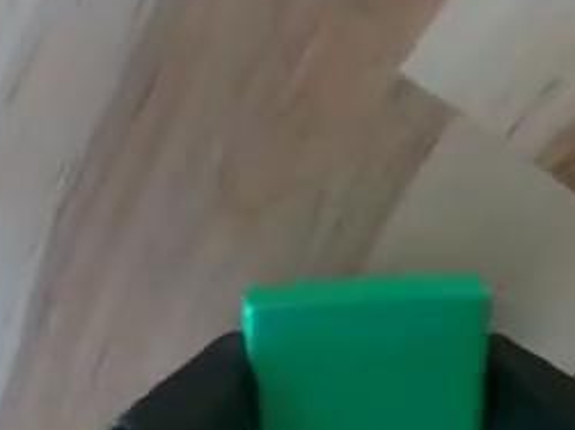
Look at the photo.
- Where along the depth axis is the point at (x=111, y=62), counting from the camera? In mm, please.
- 99 millimeters
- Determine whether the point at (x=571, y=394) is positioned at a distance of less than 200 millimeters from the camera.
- yep
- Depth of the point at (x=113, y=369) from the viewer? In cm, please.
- 11.8 centimeters
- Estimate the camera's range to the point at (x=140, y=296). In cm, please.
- 11.3 centimeters
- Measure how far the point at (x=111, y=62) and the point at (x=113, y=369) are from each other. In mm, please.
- 49 millimeters
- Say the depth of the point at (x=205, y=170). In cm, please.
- 10.5 centimeters
